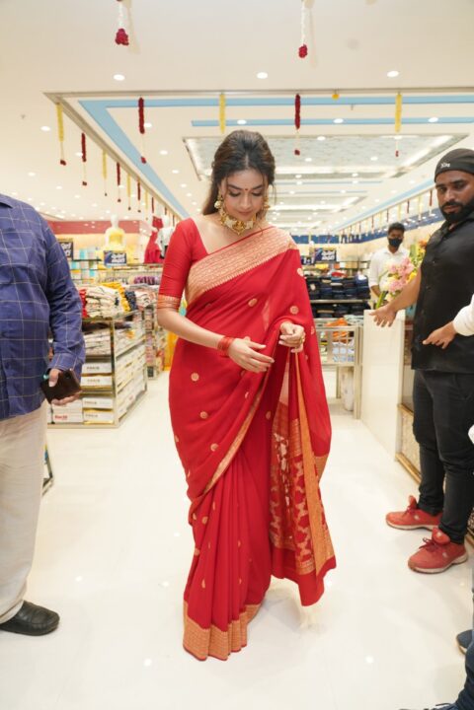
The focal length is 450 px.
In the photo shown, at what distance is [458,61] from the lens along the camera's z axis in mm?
4586

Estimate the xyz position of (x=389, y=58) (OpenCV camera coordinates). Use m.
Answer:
(1.52, -2.96, 4.53)

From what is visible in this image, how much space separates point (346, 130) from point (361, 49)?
2.72 meters

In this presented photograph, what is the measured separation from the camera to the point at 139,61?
179 inches

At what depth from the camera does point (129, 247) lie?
1104cm

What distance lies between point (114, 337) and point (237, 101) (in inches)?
144

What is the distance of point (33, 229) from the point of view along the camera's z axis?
4.69 ft

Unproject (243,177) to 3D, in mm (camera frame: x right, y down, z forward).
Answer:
(20, -542, 1379)

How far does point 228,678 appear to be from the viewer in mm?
1439

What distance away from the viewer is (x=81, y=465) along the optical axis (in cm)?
317

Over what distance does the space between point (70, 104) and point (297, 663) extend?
6.38 meters

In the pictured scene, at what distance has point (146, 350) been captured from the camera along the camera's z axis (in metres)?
5.88

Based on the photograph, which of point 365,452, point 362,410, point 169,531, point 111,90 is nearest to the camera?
point 169,531

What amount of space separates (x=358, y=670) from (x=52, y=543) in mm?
1499

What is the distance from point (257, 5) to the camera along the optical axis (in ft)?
12.0

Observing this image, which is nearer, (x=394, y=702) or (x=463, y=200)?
(x=394, y=702)

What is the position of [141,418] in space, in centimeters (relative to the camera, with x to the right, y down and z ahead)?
(-89, 60, 425)

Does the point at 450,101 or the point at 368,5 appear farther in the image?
the point at 450,101

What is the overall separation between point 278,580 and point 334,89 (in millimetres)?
5014

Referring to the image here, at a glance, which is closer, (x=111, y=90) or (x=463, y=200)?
(x=463, y=200)

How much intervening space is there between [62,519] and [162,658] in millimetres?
1172

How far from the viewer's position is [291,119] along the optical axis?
21.3ft

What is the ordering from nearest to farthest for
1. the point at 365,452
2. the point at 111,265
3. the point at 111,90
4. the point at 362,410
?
the point at 365,452
the point at 362,410
the point at 111,90
the point at 111,265
